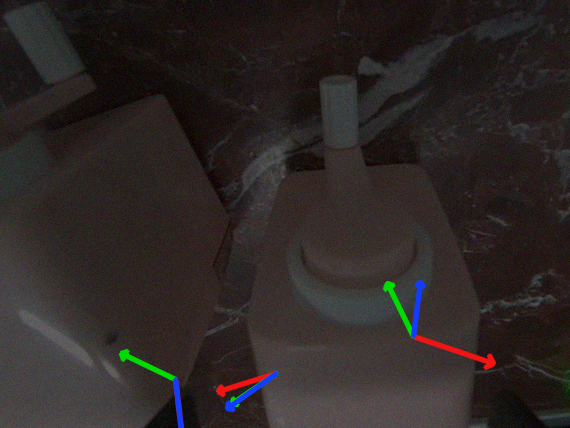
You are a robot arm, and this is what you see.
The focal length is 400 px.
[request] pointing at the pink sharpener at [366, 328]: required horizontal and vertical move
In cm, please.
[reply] 0.5 centimeters right; 2.5 centimeters up
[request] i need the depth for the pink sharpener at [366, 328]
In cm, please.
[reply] ~8.5 centimeters
